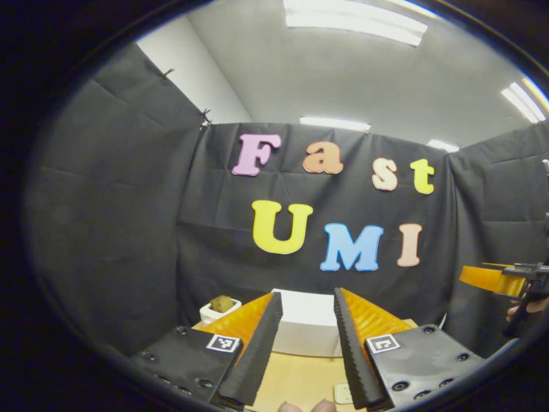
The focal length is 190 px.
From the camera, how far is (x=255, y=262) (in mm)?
1028

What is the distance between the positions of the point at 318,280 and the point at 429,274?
31.83 inches

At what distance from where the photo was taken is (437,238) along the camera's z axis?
0.868 metres

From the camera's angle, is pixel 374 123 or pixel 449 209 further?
pixel 374 123

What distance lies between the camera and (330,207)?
1058 millimetres

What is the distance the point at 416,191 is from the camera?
3.227 ft

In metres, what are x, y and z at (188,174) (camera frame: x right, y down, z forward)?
(-0.611, -0.248, 1.163)

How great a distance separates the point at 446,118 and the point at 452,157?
5.228ft

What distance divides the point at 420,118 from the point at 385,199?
2.196 meters

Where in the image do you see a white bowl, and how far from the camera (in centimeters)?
(221, 309), 67.9 centimeters

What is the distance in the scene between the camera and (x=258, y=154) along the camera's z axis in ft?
4.002

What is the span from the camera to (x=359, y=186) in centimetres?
106.2

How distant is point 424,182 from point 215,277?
1603 millimetres

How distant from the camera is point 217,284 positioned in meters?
1.011

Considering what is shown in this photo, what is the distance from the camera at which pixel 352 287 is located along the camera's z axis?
930 mm

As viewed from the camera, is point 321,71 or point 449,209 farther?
point 321,71

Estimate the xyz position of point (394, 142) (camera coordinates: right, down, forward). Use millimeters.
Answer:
(915, -586, 1120)
